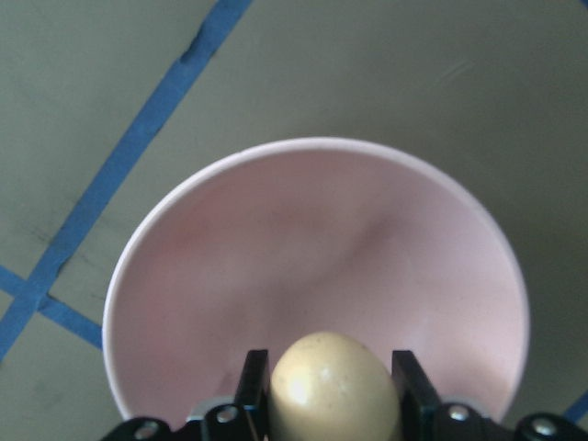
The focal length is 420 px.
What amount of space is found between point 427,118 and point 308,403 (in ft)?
0.38

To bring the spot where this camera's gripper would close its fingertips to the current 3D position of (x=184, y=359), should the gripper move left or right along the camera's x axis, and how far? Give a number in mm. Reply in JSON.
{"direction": "left", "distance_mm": 56}

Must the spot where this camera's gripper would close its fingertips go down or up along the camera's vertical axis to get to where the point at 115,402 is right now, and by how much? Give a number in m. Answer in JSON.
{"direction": "down", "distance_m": 0.028}

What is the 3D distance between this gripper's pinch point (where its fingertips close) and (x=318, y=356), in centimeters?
2.7

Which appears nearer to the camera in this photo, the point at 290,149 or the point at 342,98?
the point at 290,149

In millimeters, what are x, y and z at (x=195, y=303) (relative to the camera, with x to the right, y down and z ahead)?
(-41, 34, 171)

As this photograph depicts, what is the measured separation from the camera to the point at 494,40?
0.16 metres

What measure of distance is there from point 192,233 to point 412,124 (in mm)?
96

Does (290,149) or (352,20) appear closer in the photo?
(290,149)

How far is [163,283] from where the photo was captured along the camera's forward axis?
0.508ft

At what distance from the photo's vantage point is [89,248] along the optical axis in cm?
18.1

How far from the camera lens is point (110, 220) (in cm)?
17.8

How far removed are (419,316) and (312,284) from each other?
4.5 centimetres

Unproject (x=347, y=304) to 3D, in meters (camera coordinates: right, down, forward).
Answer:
(0.021, 0.037, 0.183)

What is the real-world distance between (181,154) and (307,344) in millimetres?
90

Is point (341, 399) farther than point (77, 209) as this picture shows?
No

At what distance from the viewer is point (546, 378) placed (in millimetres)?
202

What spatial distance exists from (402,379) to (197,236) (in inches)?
3.47

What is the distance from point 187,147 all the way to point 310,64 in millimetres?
58

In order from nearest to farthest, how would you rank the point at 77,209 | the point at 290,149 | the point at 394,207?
the point at 290,149
the point at 394,207
the point at 77,209

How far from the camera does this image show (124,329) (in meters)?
0.14

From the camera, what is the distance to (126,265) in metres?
0.13

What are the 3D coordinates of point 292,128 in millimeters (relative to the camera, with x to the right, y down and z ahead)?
(-2, -37, 170)

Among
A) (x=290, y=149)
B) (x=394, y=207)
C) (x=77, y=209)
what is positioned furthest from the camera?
(x=77, y=209)

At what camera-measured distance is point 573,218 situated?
182mm

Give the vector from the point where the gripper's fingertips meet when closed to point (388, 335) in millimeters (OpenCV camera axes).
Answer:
(26, -9, 20)

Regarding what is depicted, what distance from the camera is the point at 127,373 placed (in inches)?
5.50
